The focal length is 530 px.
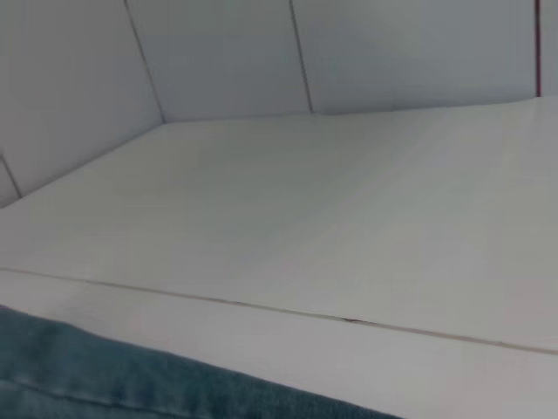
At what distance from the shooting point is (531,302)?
41.1cm

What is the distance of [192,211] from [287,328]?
323 millimetres

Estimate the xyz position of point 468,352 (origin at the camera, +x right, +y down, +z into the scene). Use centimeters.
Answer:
(13.0, 10.0, 37.7)

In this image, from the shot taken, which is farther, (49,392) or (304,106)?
(304,106)

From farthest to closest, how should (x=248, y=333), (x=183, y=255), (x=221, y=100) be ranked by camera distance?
1. (x=221, y=100)
2. (x=183, y=255)
3. (x=248, y=333)

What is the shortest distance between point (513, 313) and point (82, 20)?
0.950 meters

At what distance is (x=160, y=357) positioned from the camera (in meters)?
0.438

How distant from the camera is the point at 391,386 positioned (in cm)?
36.4

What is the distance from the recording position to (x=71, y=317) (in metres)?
0.538

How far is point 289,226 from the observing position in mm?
620

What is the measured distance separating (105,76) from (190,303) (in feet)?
2.377

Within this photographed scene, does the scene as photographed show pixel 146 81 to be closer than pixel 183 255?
No

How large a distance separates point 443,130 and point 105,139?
669mm

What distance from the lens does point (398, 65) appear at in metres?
0.905

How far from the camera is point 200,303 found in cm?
50.9

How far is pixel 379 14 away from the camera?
0.880 meters

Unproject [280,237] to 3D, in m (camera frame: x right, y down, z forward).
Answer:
(-0.005, 0.031, 0.599)

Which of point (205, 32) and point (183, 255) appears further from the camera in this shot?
point (205, 32)

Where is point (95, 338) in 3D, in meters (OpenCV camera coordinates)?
(-0.170, 0.115, 0.480)

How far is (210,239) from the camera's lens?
24.91 inches

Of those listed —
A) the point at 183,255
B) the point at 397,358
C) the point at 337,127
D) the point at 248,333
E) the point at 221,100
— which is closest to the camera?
the point at 397,358

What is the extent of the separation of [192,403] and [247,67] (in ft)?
2.567

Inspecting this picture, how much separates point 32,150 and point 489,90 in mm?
793
